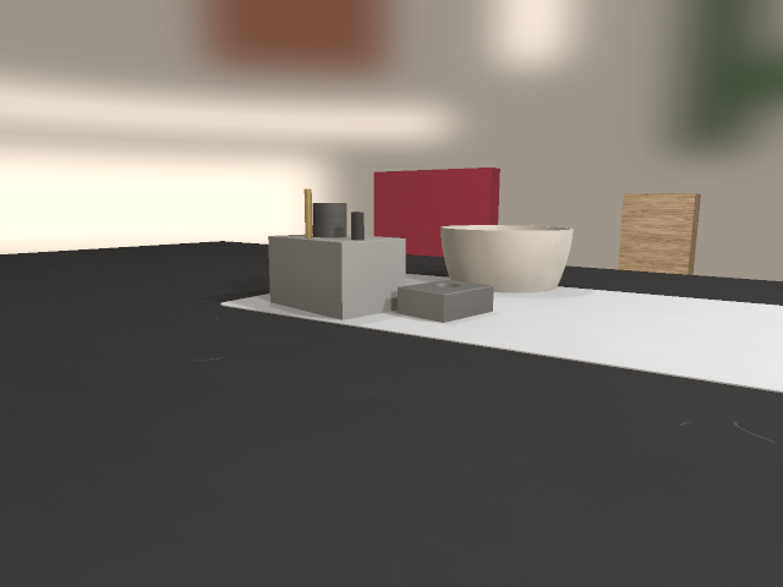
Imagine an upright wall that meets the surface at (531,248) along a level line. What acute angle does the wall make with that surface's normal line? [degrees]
82 deg
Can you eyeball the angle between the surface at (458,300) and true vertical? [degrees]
0 deg
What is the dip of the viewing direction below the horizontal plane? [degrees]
9 deg
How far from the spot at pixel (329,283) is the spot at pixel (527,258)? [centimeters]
21.9cm
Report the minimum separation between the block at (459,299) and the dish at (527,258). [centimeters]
7.5cm
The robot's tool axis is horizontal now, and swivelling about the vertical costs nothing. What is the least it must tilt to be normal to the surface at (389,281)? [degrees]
0 deg
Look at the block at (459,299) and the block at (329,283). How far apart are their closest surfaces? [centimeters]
1.0cm
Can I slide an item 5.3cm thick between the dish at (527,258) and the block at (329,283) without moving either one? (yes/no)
yes
